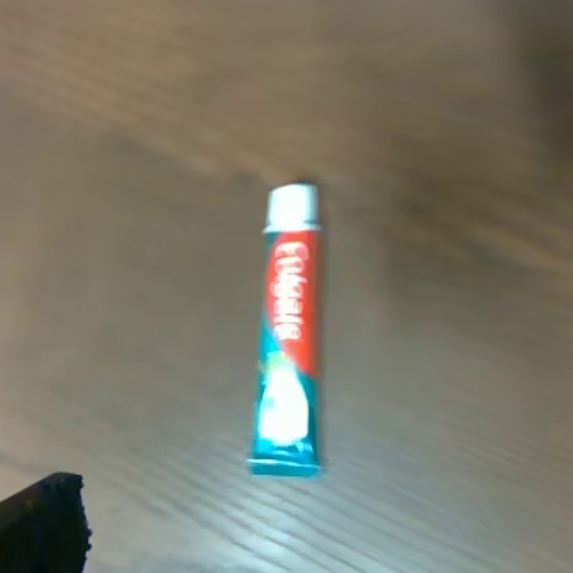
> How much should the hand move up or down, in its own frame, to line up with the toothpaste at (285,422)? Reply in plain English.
You'd move 9.8 centimeters down.
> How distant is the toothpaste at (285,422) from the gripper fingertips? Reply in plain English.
17.9 centimeters, roughly.
